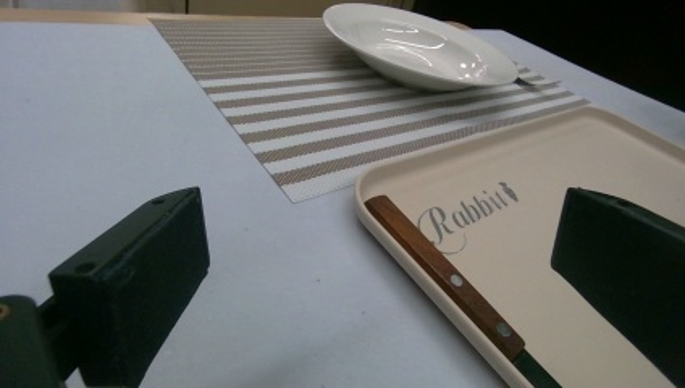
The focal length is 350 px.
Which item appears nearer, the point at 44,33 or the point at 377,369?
the point at 377,369

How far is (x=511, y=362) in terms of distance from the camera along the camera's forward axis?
0.138 m

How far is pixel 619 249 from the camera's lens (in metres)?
0.079

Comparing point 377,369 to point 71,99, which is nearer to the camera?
point 377,369

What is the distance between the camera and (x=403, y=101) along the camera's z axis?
33.1 cm

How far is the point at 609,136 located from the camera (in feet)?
1.218

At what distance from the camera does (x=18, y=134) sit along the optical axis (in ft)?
0.630

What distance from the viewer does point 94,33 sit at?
0.995 ft

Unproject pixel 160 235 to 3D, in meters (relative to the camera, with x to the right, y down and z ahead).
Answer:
(-0.036, 0.008, 0.070)

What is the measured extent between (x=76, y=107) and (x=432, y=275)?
23.7 centimetres

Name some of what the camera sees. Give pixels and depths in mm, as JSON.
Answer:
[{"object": "bare pale blue table cover", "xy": [121, 122], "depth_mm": 220}]

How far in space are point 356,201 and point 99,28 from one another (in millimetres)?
300

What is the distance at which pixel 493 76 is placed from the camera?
0.355 metres

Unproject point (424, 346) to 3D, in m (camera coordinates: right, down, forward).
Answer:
(0.035, 0.065, 0.148)

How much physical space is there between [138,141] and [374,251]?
0.154 metres

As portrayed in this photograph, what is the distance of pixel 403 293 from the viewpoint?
0.167 m

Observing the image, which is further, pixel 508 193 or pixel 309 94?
pixel 309 94

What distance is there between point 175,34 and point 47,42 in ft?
0.330
